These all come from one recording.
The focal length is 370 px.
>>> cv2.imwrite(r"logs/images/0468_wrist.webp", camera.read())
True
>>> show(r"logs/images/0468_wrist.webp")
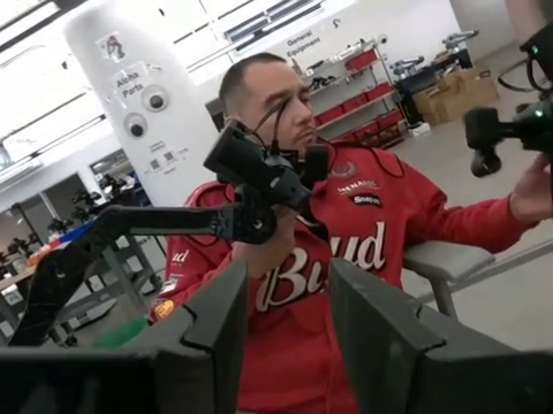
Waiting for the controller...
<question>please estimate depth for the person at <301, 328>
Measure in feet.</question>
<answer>Somewhere near 2.1ft.</answer>
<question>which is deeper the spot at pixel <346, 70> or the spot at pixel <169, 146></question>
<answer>The spot at pixel <346, 70> is deeper.</answer>
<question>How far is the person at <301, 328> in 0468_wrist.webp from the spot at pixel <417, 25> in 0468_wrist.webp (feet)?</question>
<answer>Straight line: 20.1ft.</answer>
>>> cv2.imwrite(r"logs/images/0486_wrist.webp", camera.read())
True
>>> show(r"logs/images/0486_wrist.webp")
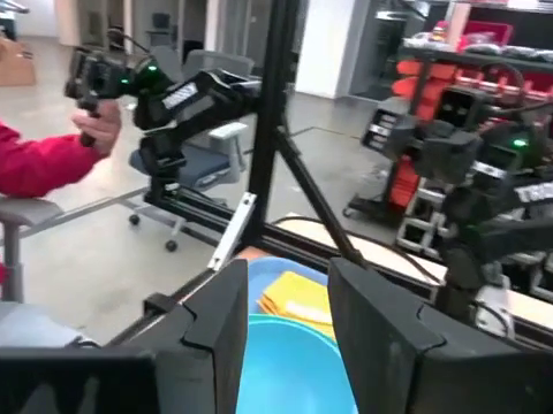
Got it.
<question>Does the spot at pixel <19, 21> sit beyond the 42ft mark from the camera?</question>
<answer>No</answer>
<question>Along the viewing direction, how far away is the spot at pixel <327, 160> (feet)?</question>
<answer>12.6ft, roughly.</answer>
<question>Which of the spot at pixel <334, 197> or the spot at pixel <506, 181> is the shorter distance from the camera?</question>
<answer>The nearer one is the spot at pixel <506, 181>.</answer>
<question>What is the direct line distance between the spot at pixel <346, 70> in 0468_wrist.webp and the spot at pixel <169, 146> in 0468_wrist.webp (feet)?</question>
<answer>About 12.7ft.</answer>
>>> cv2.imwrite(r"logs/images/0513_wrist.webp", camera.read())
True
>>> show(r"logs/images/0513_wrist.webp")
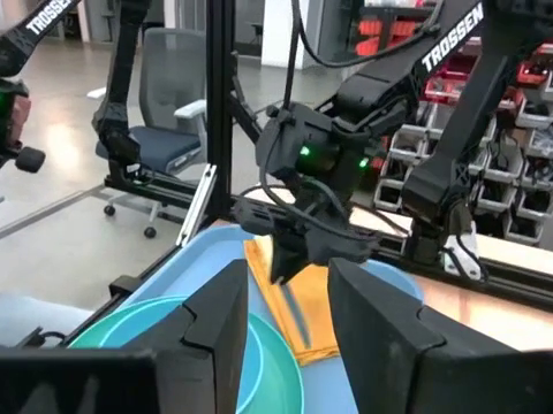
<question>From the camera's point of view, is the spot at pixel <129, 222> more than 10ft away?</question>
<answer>No</answer>
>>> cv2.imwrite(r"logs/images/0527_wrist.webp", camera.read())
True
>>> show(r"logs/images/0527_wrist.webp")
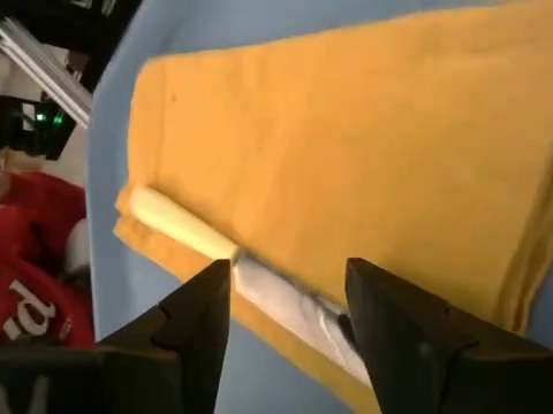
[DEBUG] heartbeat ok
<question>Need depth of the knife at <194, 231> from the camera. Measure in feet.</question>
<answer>0.6ft from the camera.</answer>
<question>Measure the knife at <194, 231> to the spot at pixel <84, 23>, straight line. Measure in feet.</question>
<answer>That's roughly 0.9ft.</answer>
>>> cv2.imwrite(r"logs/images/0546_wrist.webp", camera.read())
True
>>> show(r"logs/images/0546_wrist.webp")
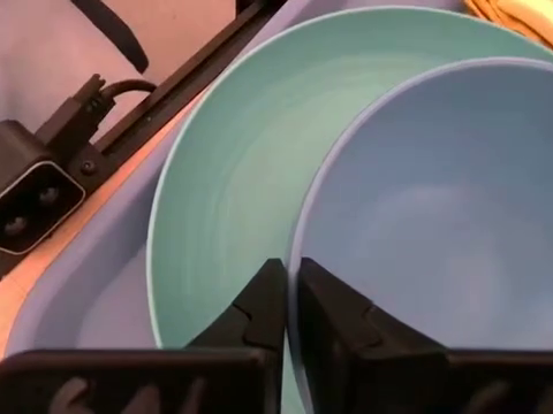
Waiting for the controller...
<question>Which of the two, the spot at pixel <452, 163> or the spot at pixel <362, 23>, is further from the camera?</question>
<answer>That would be the spot at pixel <362, 23>.</answer>
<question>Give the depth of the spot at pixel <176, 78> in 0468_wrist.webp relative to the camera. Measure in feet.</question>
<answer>8.2ft, roughly.</answer>
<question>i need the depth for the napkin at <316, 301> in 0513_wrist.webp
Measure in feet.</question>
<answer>The depth is 1.7ft.</answer>
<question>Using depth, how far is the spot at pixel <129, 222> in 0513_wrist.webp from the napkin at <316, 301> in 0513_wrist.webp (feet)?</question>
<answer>Approximately 6.2ft.</answer>
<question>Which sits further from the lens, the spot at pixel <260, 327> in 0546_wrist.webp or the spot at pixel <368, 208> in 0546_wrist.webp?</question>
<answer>The spot at pixel <368, 208> in 0546_wrist.webp, I'd say.</answer>
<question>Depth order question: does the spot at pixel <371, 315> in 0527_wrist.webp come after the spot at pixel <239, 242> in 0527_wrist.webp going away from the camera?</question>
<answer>No</answer>
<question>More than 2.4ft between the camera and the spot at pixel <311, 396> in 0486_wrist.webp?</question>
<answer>No</answer>
